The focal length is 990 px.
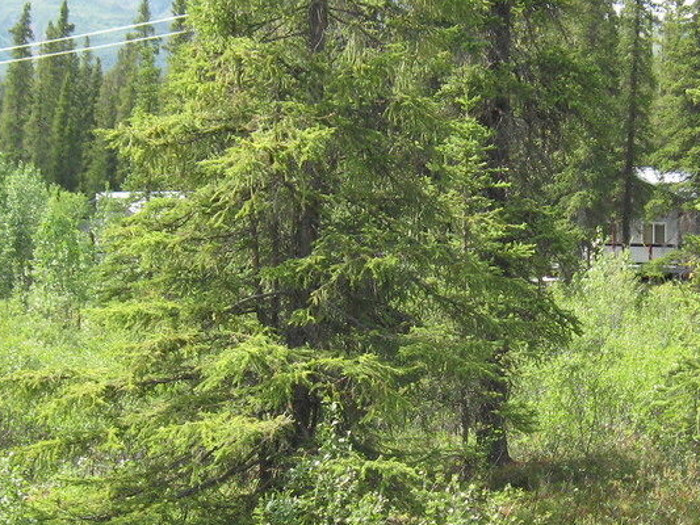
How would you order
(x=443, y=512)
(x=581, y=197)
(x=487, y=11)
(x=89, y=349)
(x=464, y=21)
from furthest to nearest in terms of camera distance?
(x=581, y=197)
(x=89, y=349)
(x=487, y=11)
(x=464, y=21)
(x=443, y=512)

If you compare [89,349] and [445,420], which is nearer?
[445,420]

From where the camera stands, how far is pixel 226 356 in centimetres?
885

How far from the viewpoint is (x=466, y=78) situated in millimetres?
13185

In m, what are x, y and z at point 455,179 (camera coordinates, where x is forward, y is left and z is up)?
(10.66, -1.14, 0.91)

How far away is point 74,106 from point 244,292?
6876 centimetres

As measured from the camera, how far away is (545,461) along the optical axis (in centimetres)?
1468

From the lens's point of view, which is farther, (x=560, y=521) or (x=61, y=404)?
(x=560, y=521)

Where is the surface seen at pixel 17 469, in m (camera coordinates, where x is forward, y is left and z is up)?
(9.41, 2.96, -1.86)

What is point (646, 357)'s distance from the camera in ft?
53.5

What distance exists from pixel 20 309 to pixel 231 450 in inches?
903

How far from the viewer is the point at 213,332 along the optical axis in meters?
9.60

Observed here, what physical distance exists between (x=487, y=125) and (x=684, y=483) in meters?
5.84

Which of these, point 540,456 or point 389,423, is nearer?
point 389,423

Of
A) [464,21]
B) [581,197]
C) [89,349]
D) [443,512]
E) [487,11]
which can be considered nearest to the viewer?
[443,512]

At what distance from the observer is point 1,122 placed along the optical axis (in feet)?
274

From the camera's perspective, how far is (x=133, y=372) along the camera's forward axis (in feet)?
31.1

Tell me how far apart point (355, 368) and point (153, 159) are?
2.81 metres

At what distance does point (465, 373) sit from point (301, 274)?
74.2 inches

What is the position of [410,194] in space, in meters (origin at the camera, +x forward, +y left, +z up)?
(10.14, -0.62, 0.70)

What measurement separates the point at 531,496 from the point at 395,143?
19.2 ft

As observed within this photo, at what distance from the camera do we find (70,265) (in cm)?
3061

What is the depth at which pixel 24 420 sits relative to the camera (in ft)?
52.6
